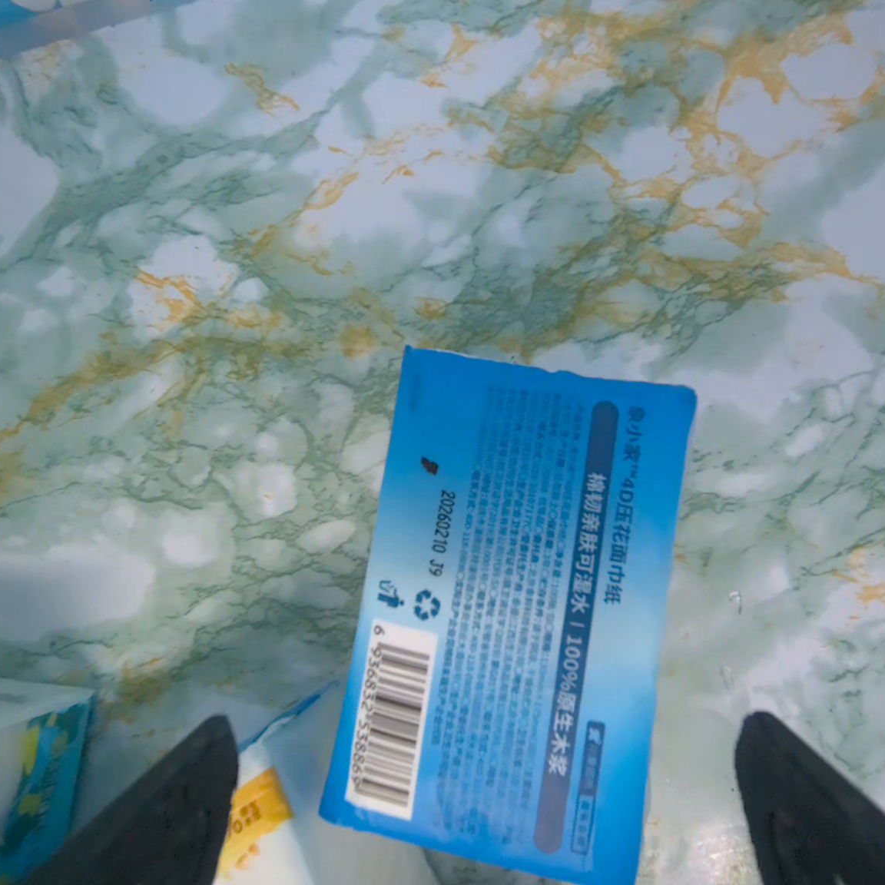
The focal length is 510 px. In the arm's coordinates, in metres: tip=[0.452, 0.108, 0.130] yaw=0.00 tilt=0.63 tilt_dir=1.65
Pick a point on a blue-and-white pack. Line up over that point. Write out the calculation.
Blue-and-white pack: pixel (498, 708)
Where the gripper would land: (485, 679)
Gap right in the picture: about 0.003 m
Gap up in the picture: about -0.007 m
Picture right, in the arm's axes = (cos(yaw), sin(yaw)) = (cos(0.00), sin(0.00)) = (1.000, 0.000)
Picture up, in the arm's axes = (-sin(yaw), cos(yaw)) = (0.000, 1.000)
Move = gap right * picture right + gap up * picture up = 0.003 * (1.000, 0.000) + (-0.007) * (0.000, 1.000) = (0.003, -0.007) m
Goal = tip + move = (0.452, 0.108) + (0.003, -0.007) = (0.455, 0.101) m
Distance to move = sqrt(0.003^2 + (-0.007)^2) = 0.008 m
Lined up already (within 0.02 m)? 0.008 < 0.02, so yes
